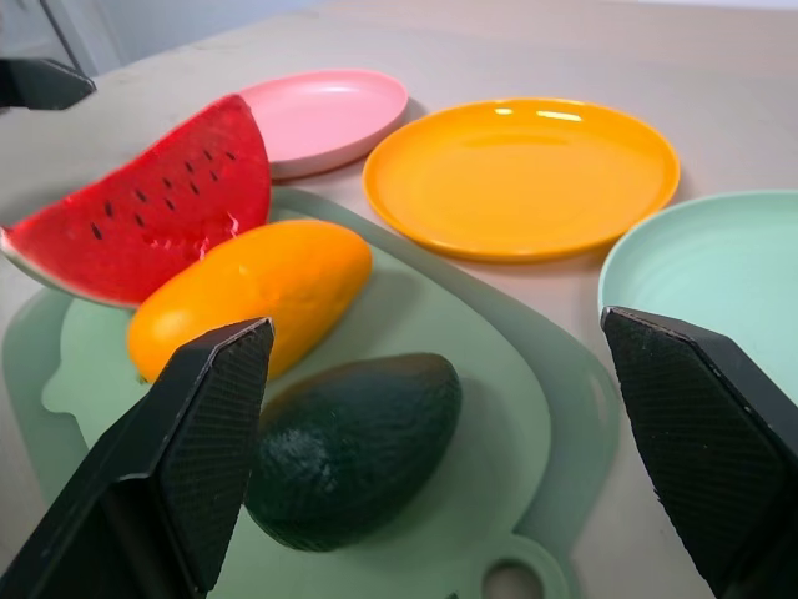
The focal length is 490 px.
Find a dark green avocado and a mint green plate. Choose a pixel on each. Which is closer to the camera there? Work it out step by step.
Dark green avocado: at (355, 437), depth ≈ 13.6 cm
Mint green plate: at (711, 262), depth ≈ 21.8 cm
Depths: 13.6 < 21.8
Closer: dark green avocado
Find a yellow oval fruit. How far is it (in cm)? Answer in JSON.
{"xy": [297, 273], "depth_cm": 19.9}
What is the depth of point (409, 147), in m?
0.349
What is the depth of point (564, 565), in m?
0.141
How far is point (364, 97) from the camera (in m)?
0.433
